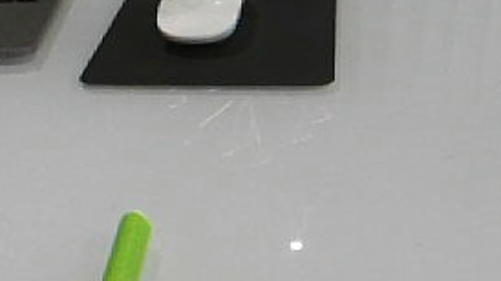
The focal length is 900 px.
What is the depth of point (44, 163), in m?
0.498
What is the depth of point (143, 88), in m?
0.572
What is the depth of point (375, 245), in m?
0.413
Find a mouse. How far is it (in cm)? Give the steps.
Position in the image: (200, 11)
Opposite edges: (158, 10), (240, 10)
Size in the image = 240 - 158 = 82 px
Actual size ≈ 5.7 cm
Distance from the camera = focal length × actual size / size in the image = 900 × 5.7 / 82 = 62.6 cm
